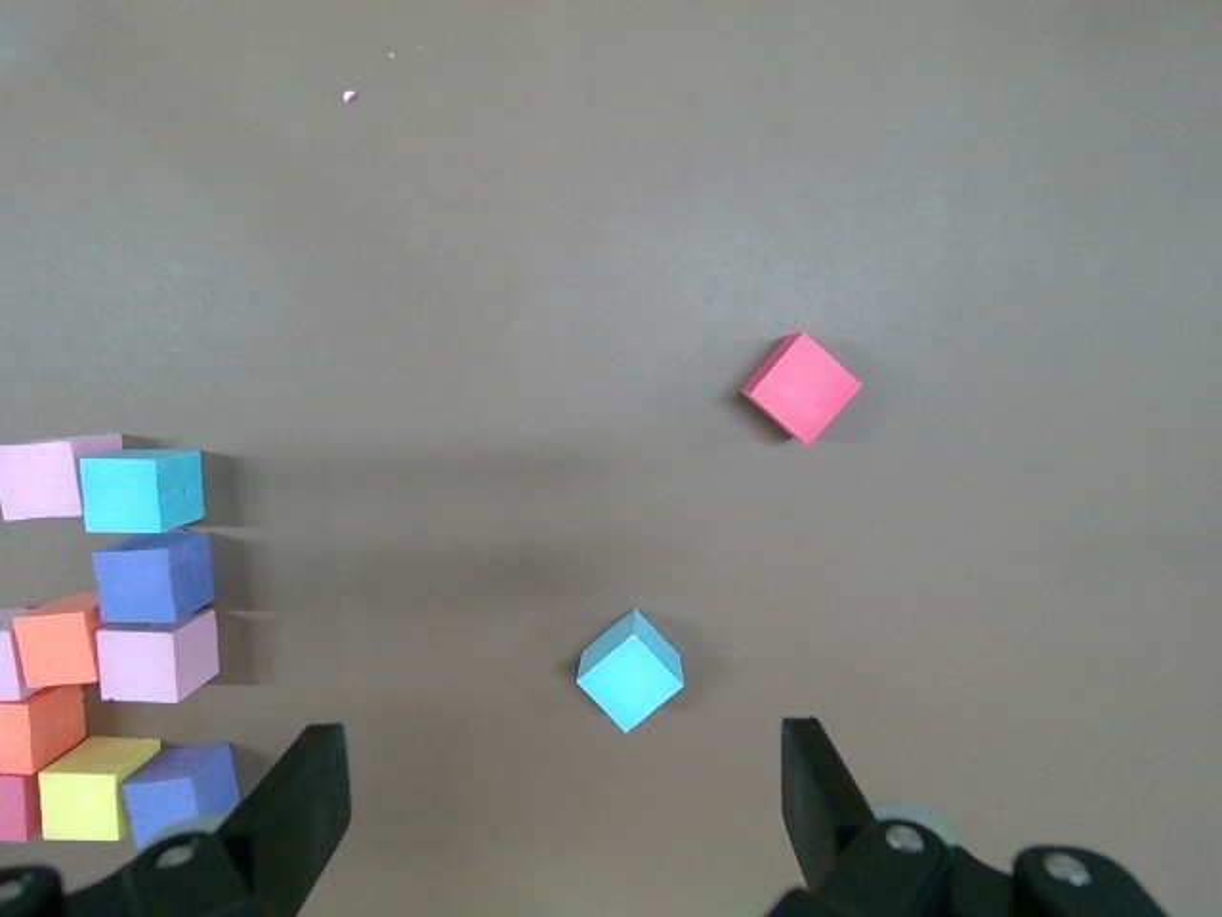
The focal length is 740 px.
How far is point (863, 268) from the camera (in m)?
0.582
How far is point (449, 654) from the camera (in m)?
0.638
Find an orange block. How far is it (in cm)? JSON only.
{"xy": [44, 725], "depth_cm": 61.3}
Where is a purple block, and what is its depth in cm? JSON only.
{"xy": [155, 577], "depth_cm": 57.3}
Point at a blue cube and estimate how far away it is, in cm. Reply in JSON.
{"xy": [631, 669], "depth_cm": 57.3}
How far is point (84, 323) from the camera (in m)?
0.609
